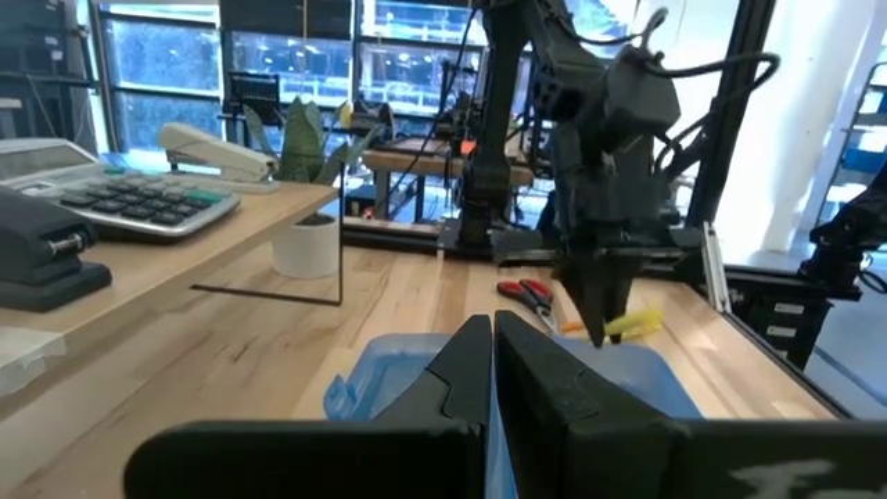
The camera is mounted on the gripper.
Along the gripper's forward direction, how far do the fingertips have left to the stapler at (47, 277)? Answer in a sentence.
The fingertips would draw level with the stapler at (47, 277) after a forward move of 8.3 centimetres.

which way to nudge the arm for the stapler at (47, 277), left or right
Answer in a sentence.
In this image, the stapler at (47, 277) sits on the gripper's left.

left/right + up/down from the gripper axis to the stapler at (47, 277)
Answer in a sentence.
The in-plane displacement from the gripper axis to the stapler at (47, 277) amounts to 18.7 centimetres left and 2.1 centimetres down.

